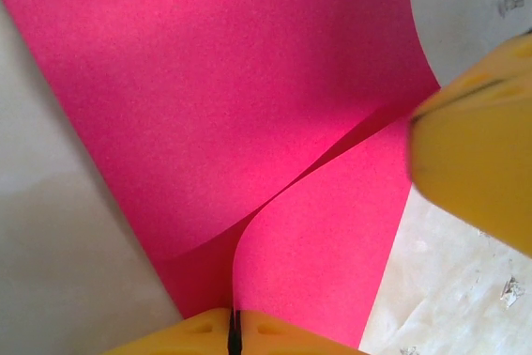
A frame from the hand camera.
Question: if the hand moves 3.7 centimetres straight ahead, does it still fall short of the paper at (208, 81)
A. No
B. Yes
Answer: A

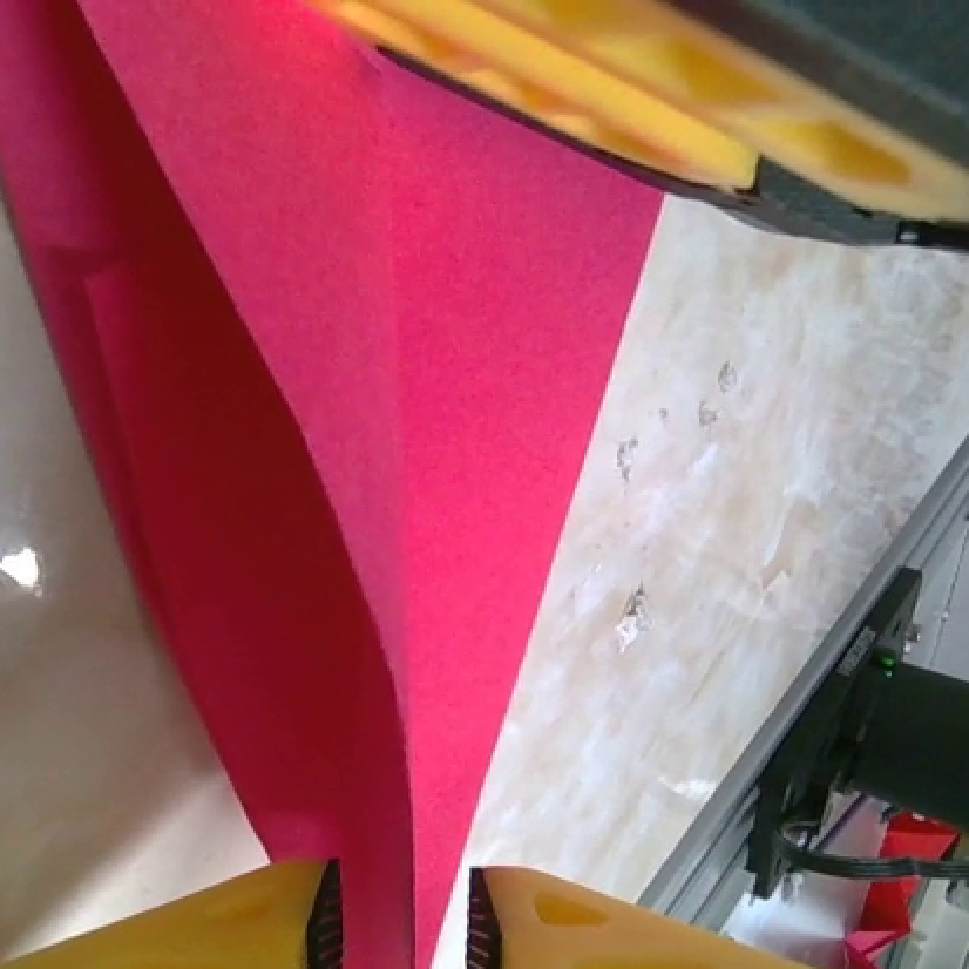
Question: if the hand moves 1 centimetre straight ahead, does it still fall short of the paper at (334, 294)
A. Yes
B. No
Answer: A

